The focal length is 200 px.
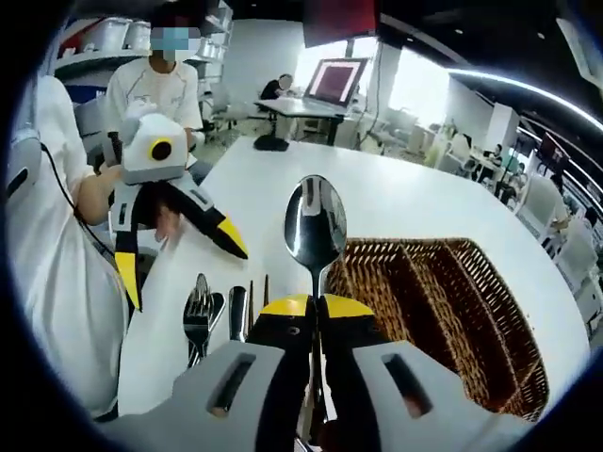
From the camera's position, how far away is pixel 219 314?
161mm

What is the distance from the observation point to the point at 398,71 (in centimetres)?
292.2

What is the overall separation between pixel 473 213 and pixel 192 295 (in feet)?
2.281

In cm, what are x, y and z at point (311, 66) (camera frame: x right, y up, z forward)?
(-0.9, 260.6, 290.9)

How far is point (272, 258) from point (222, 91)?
123.92 inches

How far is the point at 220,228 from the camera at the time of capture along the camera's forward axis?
0.659ft

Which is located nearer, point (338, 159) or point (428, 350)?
point (428, 350)

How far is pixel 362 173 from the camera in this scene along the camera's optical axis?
0.516 meters

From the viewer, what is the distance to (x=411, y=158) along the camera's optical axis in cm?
306.0

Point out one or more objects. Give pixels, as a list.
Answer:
- spoon [315, 226]
- wicker organizer [443, 320]

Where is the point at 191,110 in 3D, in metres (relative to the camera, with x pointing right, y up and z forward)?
(-0.490, 0.413, 0.635)

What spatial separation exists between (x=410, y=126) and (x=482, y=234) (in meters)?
2.552

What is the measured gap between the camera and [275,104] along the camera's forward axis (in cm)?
69.4

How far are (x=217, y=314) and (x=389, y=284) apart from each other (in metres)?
0.195

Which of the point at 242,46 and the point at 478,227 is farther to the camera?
the point at 242,46

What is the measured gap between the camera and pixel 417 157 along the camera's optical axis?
3210mm

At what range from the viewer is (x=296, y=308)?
0.090m

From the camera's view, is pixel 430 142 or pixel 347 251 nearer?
pixel 347 251
